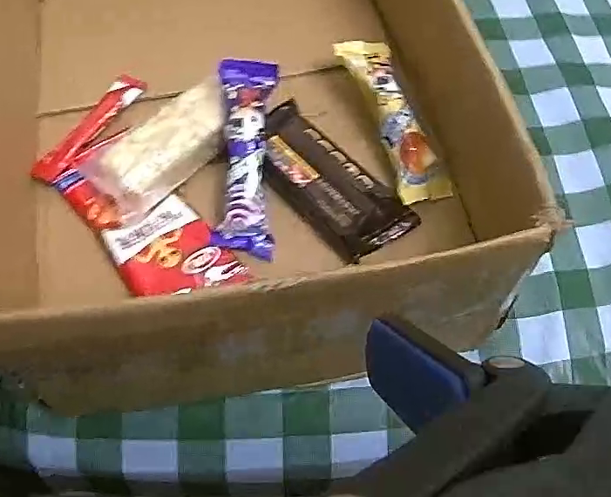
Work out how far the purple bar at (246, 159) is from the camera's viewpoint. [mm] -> 370 mm
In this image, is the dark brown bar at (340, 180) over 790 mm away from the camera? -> No
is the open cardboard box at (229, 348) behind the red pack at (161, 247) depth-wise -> No
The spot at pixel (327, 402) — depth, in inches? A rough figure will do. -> 15 in
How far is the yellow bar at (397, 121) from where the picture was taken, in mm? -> 386 mm
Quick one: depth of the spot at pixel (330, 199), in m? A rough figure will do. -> 0.38 m
